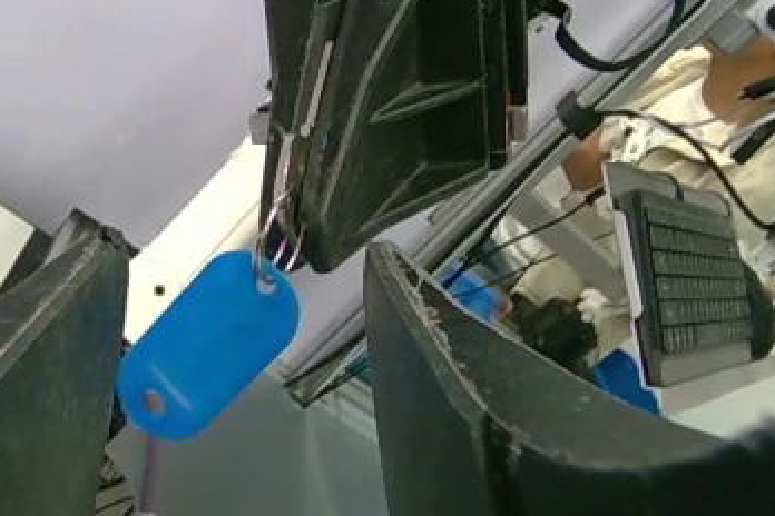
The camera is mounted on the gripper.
Question: The blue tag width in inches?
Answer: That'd be about 0.8 inches.

Question: Figure out the length of the blue tag. Use inches.
Answer: Around 1.6 inches, longest side.

Question: what depth is the blue tag at
Use inches.
Answer: It's 6.6 inches away.

